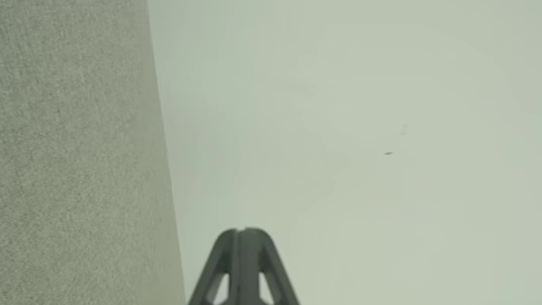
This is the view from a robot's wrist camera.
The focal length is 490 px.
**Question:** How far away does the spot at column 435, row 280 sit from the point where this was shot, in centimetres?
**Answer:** 68 centimetres

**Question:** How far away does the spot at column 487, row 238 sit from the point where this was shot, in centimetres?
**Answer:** 65 centimetres

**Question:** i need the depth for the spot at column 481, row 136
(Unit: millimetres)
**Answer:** 598 millimetres

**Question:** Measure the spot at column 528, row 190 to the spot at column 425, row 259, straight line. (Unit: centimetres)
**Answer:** 15 centimetres

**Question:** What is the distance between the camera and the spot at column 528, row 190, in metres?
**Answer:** 0.62 metres

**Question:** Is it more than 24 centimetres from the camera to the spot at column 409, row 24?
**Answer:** Yes

